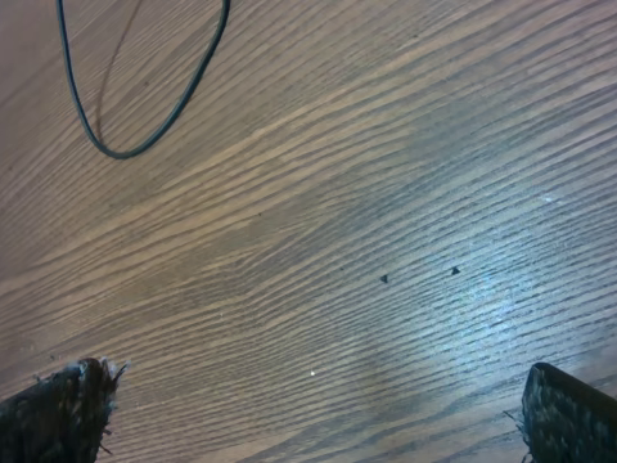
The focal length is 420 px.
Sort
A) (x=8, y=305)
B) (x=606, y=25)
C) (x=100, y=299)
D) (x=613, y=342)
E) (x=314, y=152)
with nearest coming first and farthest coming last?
(x=613, y=342) < (x=606, y=25) < (x=314, y=152) < (x=100, y=299) < (x=8, y=305)

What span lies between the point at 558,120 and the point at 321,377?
151mm

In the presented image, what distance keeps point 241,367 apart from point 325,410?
0.170 feet

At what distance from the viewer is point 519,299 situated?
0.521 feet

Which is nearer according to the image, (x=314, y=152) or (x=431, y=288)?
(x=431, y=288)

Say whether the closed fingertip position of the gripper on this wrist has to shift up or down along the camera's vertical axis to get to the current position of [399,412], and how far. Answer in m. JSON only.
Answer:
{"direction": "down", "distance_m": 0.040}

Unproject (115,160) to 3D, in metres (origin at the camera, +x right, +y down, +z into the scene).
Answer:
(-0.145, -0.054, 0.316)

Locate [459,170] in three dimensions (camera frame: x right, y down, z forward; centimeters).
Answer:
(6.8, -2.7, 18.4)

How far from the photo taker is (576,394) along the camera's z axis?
7.6 cm

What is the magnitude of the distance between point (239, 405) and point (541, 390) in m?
0.16

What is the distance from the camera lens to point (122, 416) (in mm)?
247

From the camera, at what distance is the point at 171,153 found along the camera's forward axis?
28.5 cm

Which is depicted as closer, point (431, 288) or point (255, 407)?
point (431, 288)

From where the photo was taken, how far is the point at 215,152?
0.867 ft

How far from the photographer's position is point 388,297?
18.5 centimetres

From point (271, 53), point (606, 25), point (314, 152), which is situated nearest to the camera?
point (606, 25)

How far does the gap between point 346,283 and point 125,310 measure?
154 millimetres

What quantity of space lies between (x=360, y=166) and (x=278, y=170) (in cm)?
5.0

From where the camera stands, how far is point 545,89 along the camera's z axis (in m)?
0.17

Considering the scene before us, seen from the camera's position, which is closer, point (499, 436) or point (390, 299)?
point (499, 436)

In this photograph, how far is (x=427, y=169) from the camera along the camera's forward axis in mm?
191

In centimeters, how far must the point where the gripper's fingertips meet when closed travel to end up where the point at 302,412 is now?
10.8

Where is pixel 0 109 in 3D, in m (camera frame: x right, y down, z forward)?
(-0.320, -0.127, 0.441)

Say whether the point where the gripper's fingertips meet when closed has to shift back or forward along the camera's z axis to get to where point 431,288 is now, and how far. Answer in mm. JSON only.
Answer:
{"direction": "forward", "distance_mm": 82}

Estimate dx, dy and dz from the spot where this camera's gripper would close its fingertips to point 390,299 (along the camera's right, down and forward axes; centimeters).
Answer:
(3.3, -0.4, 9.0)

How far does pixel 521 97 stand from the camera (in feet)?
0.58
